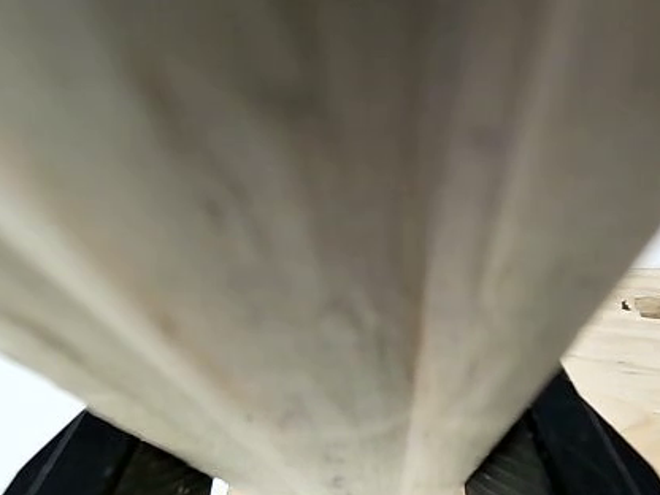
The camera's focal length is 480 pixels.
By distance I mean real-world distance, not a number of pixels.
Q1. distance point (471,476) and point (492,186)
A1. Roughly 5.9cm.

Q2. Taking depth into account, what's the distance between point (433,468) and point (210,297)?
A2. Roughly 4.2cm.

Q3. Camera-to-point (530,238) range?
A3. Roughly 3.7cm.

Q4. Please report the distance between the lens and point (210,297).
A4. Roughly 4.0cm.

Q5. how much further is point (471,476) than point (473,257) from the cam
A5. Roughly 3.7cm.

